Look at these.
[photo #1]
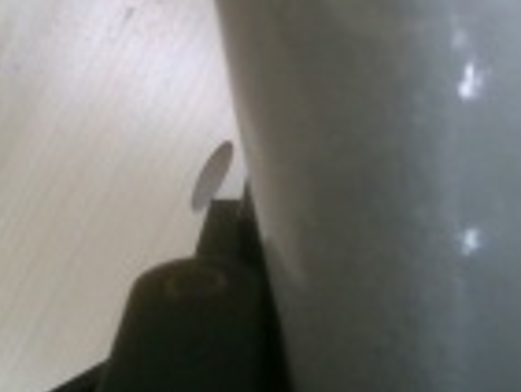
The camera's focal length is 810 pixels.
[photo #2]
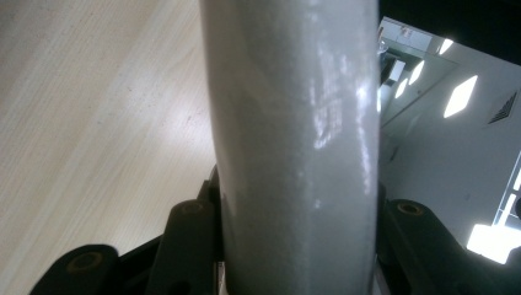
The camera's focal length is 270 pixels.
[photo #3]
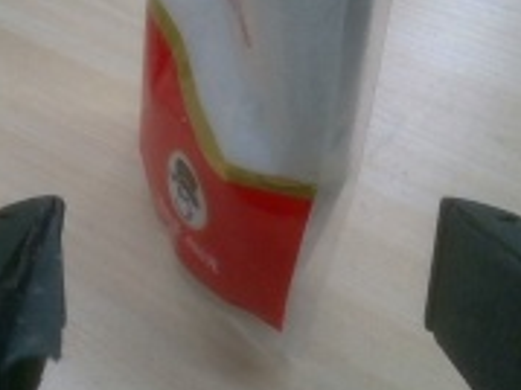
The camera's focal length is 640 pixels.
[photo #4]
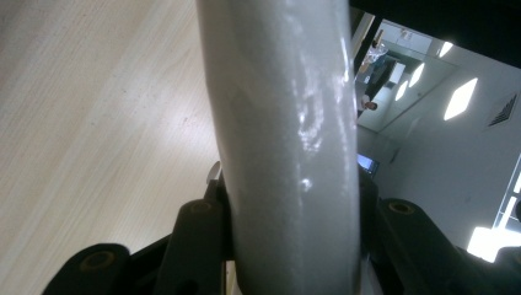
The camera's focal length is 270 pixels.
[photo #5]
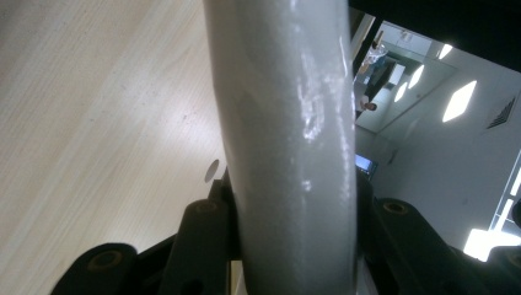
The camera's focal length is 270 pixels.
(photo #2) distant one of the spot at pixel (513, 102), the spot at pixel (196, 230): spot at pixel (513, 102)
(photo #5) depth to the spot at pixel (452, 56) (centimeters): 324.4
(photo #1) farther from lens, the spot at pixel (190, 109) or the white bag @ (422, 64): spot at pixel (190, 109)
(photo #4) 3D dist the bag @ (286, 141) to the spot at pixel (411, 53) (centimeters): 374.2
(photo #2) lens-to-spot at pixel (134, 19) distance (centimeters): 19.2
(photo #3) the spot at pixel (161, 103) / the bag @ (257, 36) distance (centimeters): 5.5
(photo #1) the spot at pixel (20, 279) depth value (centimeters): 36.4
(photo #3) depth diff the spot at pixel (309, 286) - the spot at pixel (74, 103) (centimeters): -5.1
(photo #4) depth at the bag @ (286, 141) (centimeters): 6.0
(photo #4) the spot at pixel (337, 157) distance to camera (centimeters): 6.3
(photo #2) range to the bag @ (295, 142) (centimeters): 5.9
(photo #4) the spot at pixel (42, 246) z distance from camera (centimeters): 20.7
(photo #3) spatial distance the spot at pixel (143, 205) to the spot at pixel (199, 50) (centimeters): 8.3
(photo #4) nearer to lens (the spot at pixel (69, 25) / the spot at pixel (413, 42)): spot at pixel (69, 25)
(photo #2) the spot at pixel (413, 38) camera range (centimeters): 250.0
